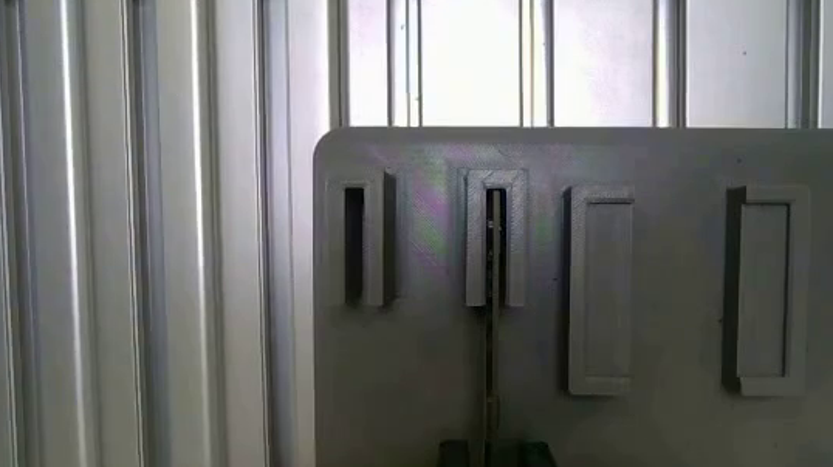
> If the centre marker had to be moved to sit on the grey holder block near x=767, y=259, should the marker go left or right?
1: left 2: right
2
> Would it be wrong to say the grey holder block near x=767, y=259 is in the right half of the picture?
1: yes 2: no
2
